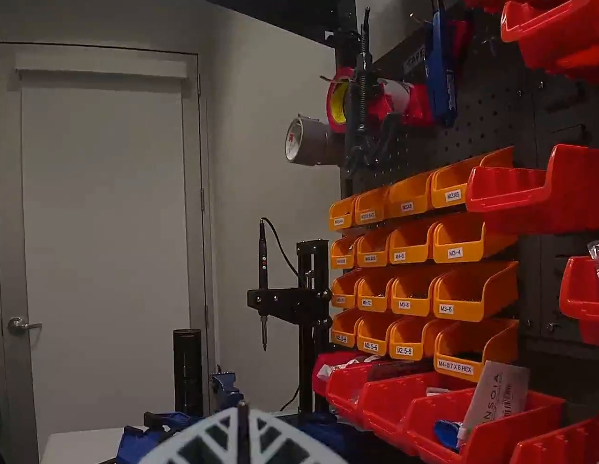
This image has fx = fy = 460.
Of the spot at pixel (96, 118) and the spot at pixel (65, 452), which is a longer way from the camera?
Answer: The spot at pixel (96, 118)
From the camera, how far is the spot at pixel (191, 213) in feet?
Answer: 8.2 ft
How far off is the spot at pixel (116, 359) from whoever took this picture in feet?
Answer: 7.4 ft
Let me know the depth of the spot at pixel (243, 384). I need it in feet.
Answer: 6.5 ft
